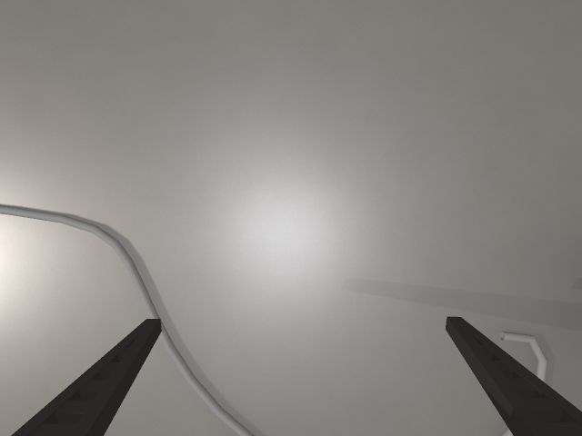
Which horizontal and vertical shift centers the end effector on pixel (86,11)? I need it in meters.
left 0.087, then up 0.096
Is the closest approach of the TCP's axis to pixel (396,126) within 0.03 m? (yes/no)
No.
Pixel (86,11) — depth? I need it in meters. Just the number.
0.148
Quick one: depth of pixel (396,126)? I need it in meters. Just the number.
0.144
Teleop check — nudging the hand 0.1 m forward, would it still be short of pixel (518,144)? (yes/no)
No.
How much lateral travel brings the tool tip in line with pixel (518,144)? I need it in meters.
right 0.085
